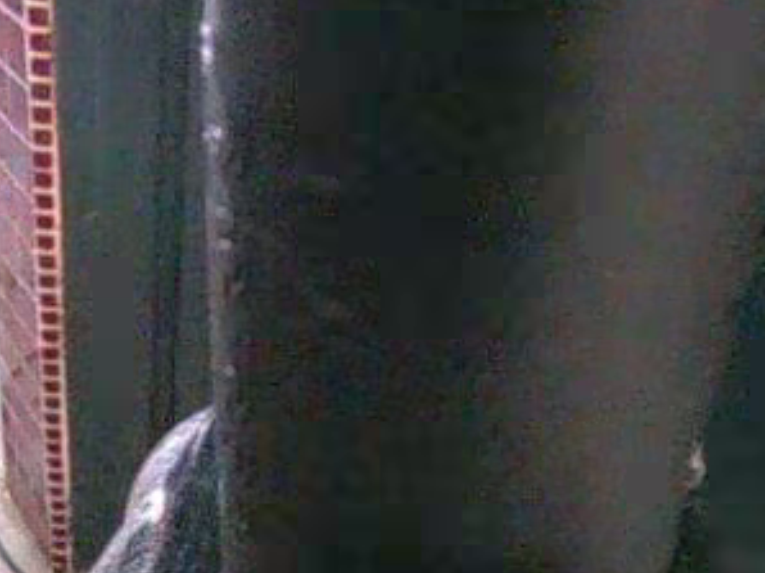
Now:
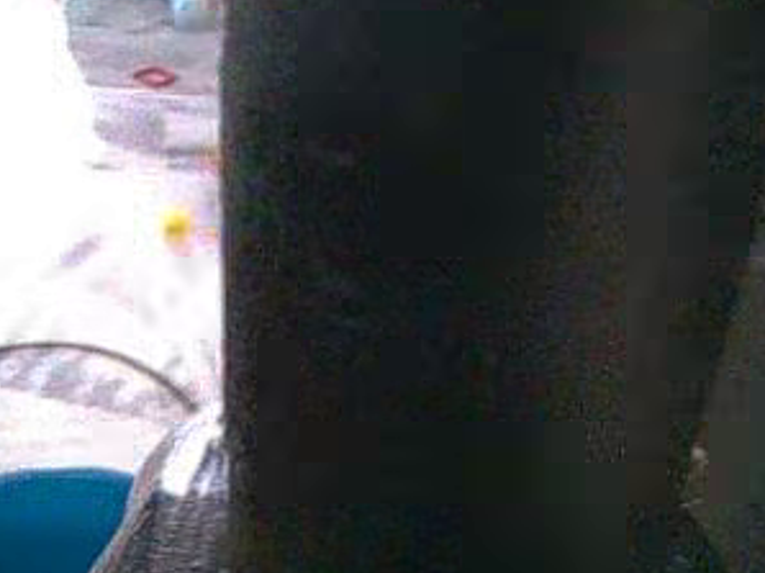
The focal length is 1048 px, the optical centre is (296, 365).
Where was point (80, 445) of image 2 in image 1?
out of view
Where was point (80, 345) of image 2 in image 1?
out of view
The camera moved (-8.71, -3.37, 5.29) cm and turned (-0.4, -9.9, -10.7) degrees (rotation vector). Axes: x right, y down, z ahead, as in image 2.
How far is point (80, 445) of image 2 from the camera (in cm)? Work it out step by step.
Match in image 1: out of view, so can't triangulate
Estimated depth ≈ 121.5 cm
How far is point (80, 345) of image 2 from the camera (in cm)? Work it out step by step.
Match in image 1: out of view, so can't triangulate
Estimated depth ≈ 136.2 cm
